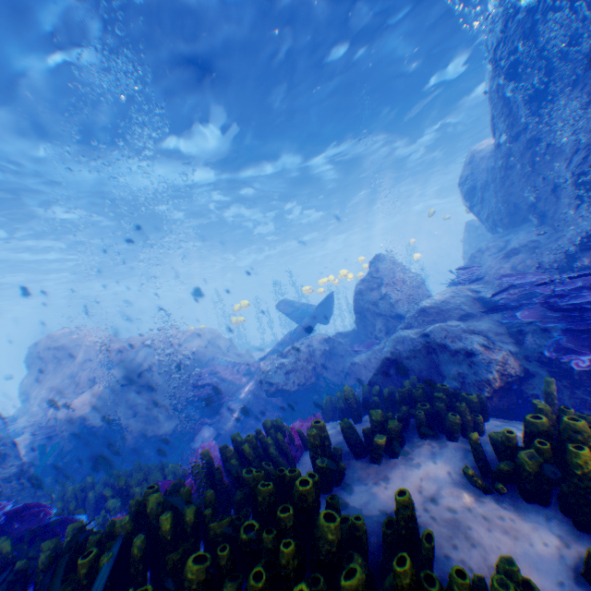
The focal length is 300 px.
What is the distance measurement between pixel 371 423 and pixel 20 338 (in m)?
106

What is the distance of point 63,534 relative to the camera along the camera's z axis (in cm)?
362

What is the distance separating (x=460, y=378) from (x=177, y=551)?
476 centimetres

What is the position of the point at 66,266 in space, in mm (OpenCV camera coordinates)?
(-22011, -2790, 28344)

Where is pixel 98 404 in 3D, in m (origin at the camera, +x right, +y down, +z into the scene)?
(-7.29, 4.01, 10.93)

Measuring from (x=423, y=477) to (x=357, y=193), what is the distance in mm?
26348

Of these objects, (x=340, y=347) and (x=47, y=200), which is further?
(x=47, y=200)

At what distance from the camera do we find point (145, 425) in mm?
10719

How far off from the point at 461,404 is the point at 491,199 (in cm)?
942

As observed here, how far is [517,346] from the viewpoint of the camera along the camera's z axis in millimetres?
5578

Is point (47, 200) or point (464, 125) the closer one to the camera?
point (47, 200)

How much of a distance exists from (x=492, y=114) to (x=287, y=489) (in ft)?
35.6

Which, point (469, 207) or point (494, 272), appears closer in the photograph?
point (494, 272)

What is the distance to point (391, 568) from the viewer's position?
2.30 meters

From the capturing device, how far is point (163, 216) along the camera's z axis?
2206 cm

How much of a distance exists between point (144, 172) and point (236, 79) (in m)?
7.63

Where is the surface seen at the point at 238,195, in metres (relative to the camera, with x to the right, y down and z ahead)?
(-4.11, -7.25, 21.38)

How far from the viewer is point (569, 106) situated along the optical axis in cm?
651

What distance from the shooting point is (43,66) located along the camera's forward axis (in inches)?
355

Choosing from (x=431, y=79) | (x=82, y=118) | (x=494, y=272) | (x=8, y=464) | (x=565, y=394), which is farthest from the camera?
(x=431, y=79)

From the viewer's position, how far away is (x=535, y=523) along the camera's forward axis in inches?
100

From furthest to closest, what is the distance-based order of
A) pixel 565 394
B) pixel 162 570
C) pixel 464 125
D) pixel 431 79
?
pixel 464 125, pixel 431 79, pixel 565 394, pixel 162 570

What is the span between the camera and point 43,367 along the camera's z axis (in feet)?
50.1
